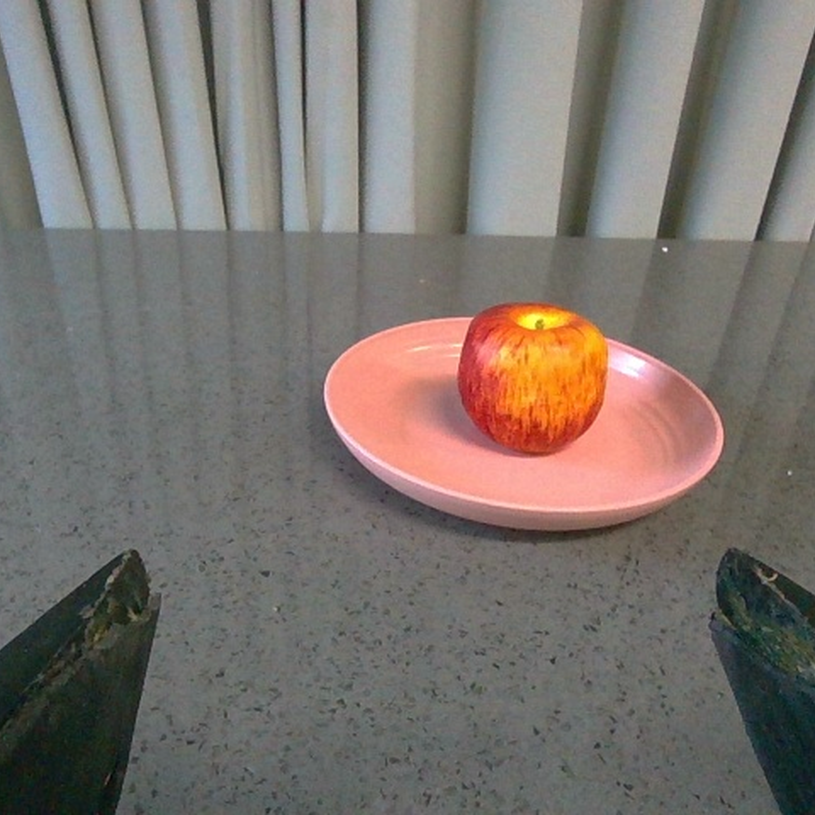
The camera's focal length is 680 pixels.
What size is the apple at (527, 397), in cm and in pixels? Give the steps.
True size: about 7.4 cm
Endpoints: (517, 450), (546, 304)
Apparent size = sqrt((546 - 517)^2 + (450 - 304)^2) = 149 px
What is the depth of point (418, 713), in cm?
21.2
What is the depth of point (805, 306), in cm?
56.2
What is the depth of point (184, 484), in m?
0.32
